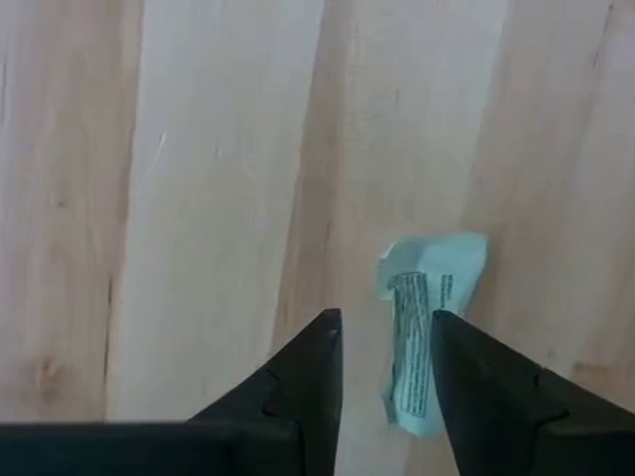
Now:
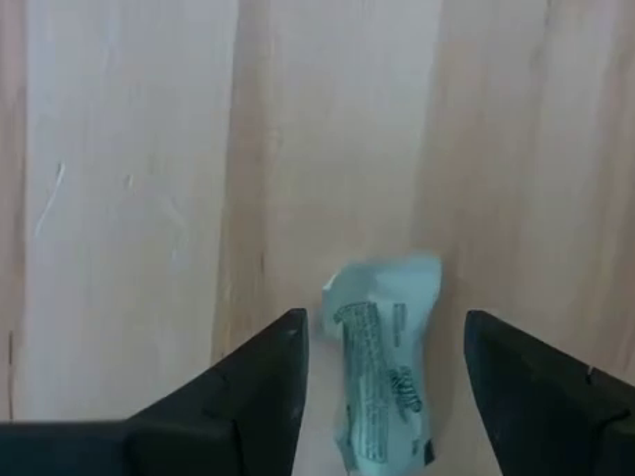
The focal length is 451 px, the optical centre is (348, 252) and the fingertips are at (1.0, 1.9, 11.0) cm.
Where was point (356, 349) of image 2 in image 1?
[405, 313]
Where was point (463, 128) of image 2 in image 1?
[518, 121]
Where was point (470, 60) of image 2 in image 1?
[530, 58]
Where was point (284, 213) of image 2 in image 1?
[352, 189]
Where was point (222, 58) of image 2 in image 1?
[307, 51]
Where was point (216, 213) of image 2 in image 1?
[290, 186]
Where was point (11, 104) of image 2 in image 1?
[125, 81]
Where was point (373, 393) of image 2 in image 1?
[418, 353]
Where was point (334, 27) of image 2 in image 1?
[409, 24]
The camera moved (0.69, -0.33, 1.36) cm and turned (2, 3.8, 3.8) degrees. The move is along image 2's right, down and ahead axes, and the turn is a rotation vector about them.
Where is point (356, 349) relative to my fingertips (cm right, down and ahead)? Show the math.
Same point in image 1: (405, 313)
Lens distortion: small
Corrected for the turn = (405, 313) rotated by (-2, -3.8, -3.8) degrees = (379, 326)
Shift in x = 379 − 356 = 23 px
Pixels from centre = 379 − 348 = 31 px
Depth = (focal length × move right − pixels from centre × move ahead) ÷ shift = (451 × 0.69 − 31 × 1.36) ÷ 23 = (311.19 − 42.16) ÷ 23 = 269.03 ÷ 23 = 11.7 cm
Right of the camera = (x − centre x) × depth ÷ focal length = (356 − 348) × 11.7 ÷ 451 = 0.2 cm
Down from the camera = (y − centre y) × depth ÷ focal length = (349 − 252) × 11.7 ÷ 451 = 2.5 cm
From the fingertips = (right, down, depth) − fingertips = (0.2, 2.5, 11.7) − (1.0, 1.9, 11.0) = (-0.8, 0.6, 0.7) cm
Between the fingers? yes
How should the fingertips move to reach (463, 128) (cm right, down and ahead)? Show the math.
Same point in image 1: (518, 121)
Lens distortion: small
Corrected for the turn = (518, 121) rotated by (-2, -3.8, -3.8) degrees = (475, 131)
Shift in x = 475 − 463 = 12 px
Pixels from centre = 475 − 348 = 127 px
Depth = (focal length × move right − pixels from centre × move ahead) ÷ shift = (451 × 0.69 − 127 × 1.36) ÷ 12 = (311.19 − 172.72) ÷ 12 = 138.47 ÷ 12 = 11.5 cm
Right of the camera = (x − centre x) × depth ÷ focal length = (463 − 348) × 11.5 ÷ 451 = 2.9 cm
Down from the camera = (y − centre y) × depth ÷ focal length = (128 − 252) × 11.5 ÷ 451 = -3.2 cm
From the fingertips = (right, down, depth) − fingertips = (2.9, -3.2, 11.5) − (1.0, 1.9, 11.0) = (1.9, -5.1, 0.5) cm
Between the fingers? no
